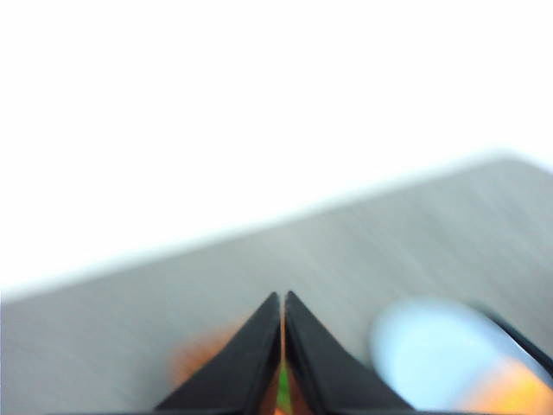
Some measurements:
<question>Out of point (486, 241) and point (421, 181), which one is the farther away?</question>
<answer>point (421, 181)</answer>
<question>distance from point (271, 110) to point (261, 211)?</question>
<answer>8.7 inches</answer>
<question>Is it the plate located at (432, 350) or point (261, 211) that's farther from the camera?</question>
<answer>point (261, 211)</answer>
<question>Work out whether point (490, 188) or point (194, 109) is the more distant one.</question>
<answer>point (490, 188)</answer>
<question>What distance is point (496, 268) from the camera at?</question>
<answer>27.8 inches</answer>
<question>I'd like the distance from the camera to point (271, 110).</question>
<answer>28.8 inches</answer>
